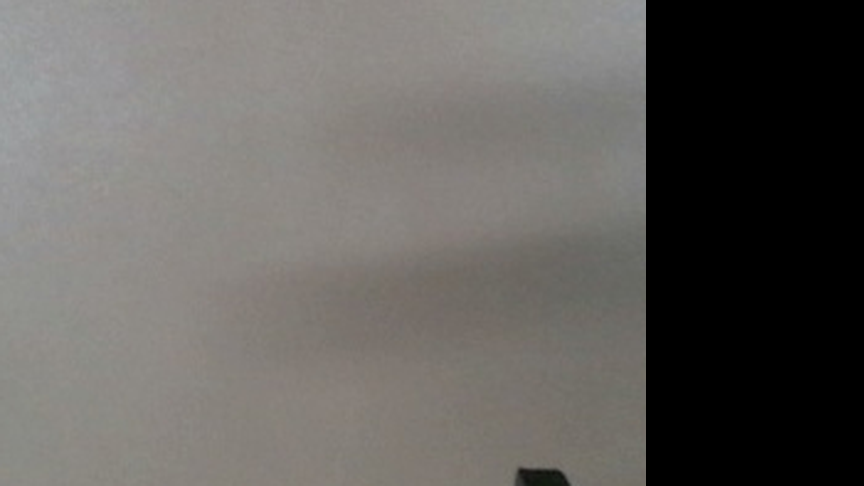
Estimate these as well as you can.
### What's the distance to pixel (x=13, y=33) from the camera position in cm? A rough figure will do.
38 cm

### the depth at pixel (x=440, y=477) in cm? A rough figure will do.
43 cm

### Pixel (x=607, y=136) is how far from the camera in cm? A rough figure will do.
41 cm

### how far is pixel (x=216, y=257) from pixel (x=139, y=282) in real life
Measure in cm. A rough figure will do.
3 cm

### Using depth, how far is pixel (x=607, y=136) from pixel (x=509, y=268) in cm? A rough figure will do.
7 cm

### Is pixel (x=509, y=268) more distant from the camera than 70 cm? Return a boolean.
false

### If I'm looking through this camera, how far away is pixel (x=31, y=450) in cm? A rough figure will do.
41 cm

